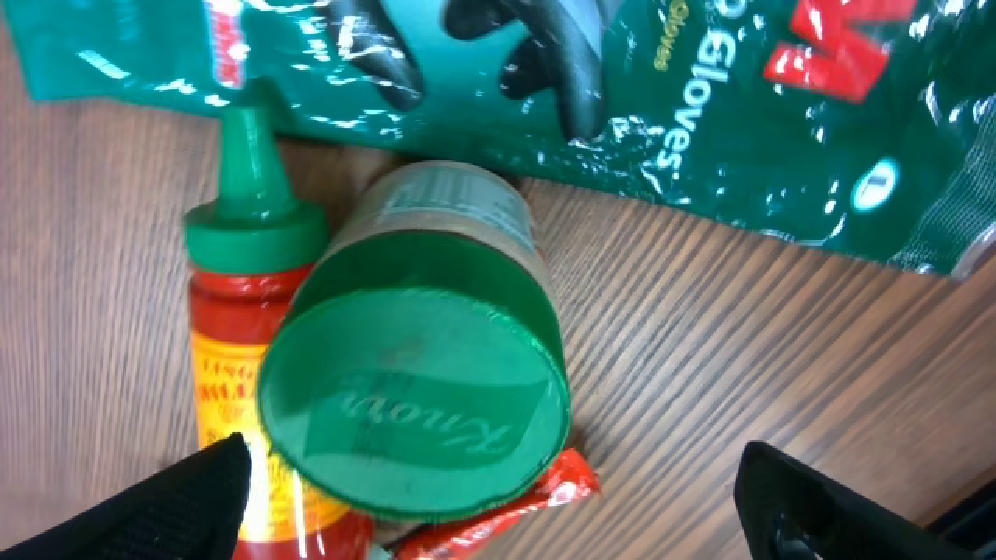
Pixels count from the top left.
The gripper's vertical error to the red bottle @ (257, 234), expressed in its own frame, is 24 mm up.
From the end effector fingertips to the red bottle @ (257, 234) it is 92 mm.
